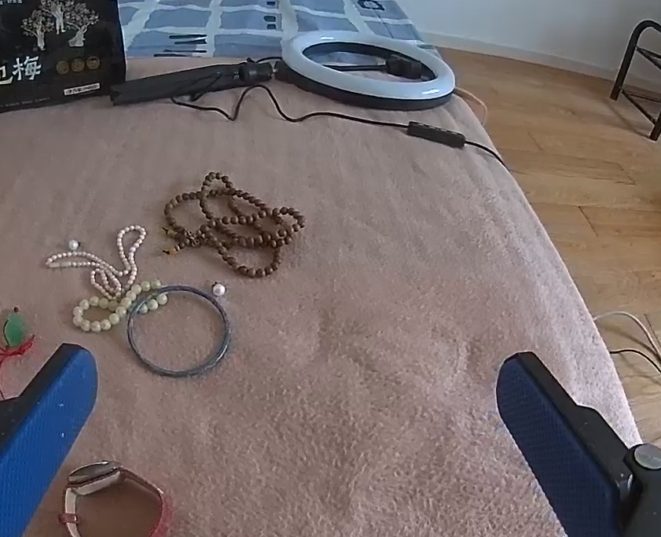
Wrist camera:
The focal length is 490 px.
Depth check: is the red-strapped watch at (112, 513) in front of point (560, 455) from the camera's point of view? (Y/N) N
What's the 3D distance point (560, 455) to point (493, 111)? 148.2 cm
Would point (493, 111) be farther from the viewpoint than point (209, 351)? (Y/N) Y
which of point (145, 26) and point (250, 522) does the camera see from farther away point (145, 26)
What is the depth value of point (69, 360)? 9.6 cm
Point (341, 444) is how far from the camera? 28.0 cm
